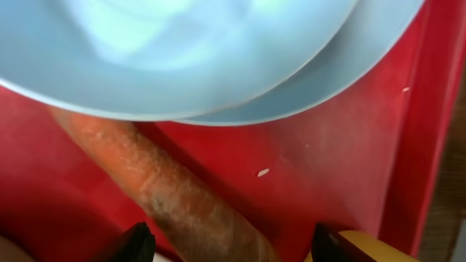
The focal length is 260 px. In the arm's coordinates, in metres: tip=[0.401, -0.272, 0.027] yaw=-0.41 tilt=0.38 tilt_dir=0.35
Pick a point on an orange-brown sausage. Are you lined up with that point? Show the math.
Orange-brown sausage: pixel (209, 227)
Spot straight below the gripper: (226, 227)
Offset right in the picture ≈ -0.007 m
Offset up in the picture ≈ 0.000 m
Picture right, in the arm's axes = (cos(yaw), sin(yaw)) = (cos(-0.41), sin(-0.41)) = (0.917, -0.399)
Picture up, in the arm's axes = (-sin(yaw), cos(yaw)) = (0.399, 0.917)
Move = offset right · picture right + offset up · picture up = -0.007 · (0.917, -0.399) + 0.000 · (0.399, 0.917) = (-0.006, 0.003) m
New position = tip + move = (0.401, -0.272) + (-0.006, 0.003) = (0.395, -0.269) m
Distance to move = √((-0.006)² + 0.003²) = 0.007 m
Lined up (within 0.02 m)? 0.007 < 0.02, so yes
